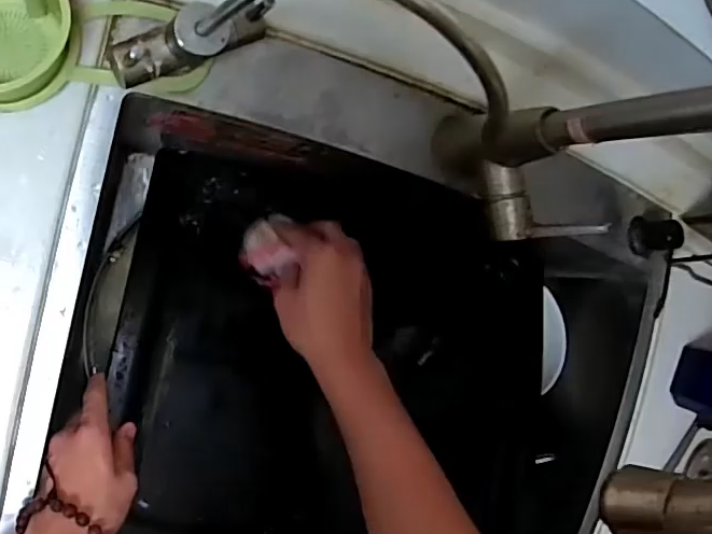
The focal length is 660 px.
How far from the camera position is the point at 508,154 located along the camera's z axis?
0.49 metres

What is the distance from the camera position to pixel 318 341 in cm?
50.5

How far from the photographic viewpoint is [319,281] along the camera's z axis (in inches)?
20.82

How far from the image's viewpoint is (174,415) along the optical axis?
0.57 meters

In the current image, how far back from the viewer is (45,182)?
0.42 m

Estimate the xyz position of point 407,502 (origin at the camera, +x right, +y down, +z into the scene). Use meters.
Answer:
(0.041, 0.152, 0.425)

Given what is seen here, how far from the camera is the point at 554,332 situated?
2.397ft

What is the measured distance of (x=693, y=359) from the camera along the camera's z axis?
0.68 meters

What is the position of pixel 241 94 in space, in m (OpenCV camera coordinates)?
(-0.081, -0.131, 0.489)

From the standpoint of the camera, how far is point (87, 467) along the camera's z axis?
439 millimetres

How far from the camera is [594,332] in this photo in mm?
728

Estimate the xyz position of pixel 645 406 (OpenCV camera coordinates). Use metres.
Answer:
(0.328, 0.134, 0.668)
